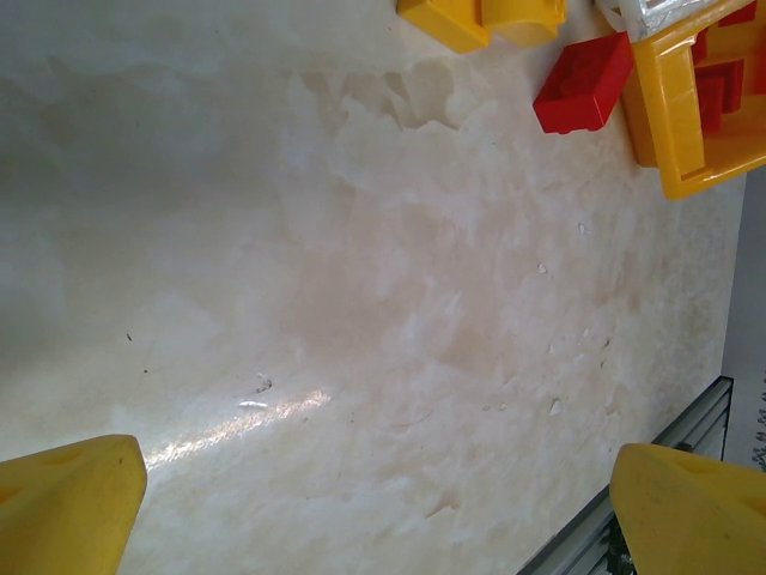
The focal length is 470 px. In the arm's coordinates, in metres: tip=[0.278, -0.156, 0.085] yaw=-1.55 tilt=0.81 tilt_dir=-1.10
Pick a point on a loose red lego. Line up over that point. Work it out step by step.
Loose red lego: at (584, 82)
Going straight down, the gripper lands at: (218, 378)
Offset right in the picture ≈ 0.179 m
Offset up in the picture ≈ 0.118 m
Picture right, in the arm's axes = (cos(yaw), sin(yaw)) = (cos(-1.55), sin(-1.55)) = (0.021, -1.000)
Picture up, in the arm's axes = (-sin(yaw), cos(yaw)) = (1.000, 0.021)
Move = offset right × picture right + offset up × picture up = 0.179 × (0.021, -1.000) + 0.118 × (1.000, 0.021) = (0.122, -0.177) m
Target = tip + move = (0.278, -0.156) + (0.122, -0.177) = (0.400, -0.333) m
Length of the move = √(0.122² + (-0.177)²) = 0.215 m
Lined up before moving (within 0.02 m)? 0.215 ≥ 0.02, so no
